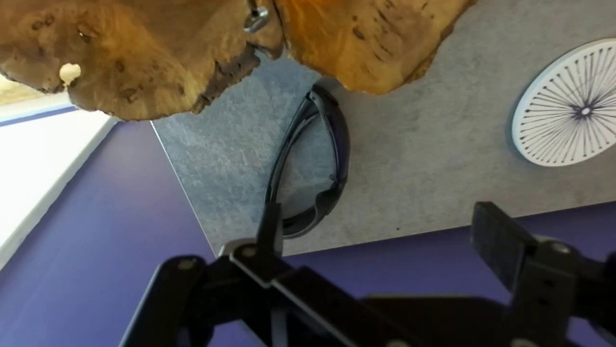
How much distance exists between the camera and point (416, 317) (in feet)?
0.29

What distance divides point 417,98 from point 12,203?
0.66 metres

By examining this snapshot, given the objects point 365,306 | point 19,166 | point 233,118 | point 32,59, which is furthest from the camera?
point 19,166

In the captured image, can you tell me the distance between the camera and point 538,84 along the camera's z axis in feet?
0.83

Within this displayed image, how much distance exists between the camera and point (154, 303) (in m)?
0.09

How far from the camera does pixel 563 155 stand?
0.960 feet

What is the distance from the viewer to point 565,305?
8.3 centimetres

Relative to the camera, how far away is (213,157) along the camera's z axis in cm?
27.4

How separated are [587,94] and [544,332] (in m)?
0.26

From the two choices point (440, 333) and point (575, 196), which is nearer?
point (440, 333)

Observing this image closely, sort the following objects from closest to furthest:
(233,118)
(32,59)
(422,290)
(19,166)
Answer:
(32,59) → (233,118) → (422,290) → (19,166)

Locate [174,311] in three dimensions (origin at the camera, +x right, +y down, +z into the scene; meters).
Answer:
(-0.034, 0.034, 0.089)

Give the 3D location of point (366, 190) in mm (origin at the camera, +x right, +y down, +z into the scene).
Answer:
(49, 13, 306)

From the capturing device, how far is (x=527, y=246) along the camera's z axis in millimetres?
123

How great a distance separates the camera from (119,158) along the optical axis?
2.232ft

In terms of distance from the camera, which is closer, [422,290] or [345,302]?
[345,302]

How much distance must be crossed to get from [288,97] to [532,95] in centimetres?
17.6

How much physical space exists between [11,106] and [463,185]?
124.0 centimetres

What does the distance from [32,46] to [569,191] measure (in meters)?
0.41

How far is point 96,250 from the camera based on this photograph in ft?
1.54

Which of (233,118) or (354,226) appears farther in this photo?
(354,226)

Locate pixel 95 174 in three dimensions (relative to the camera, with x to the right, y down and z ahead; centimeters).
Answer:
(-39.1, -0.2, 64.2)

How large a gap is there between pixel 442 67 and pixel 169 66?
0.582 ft
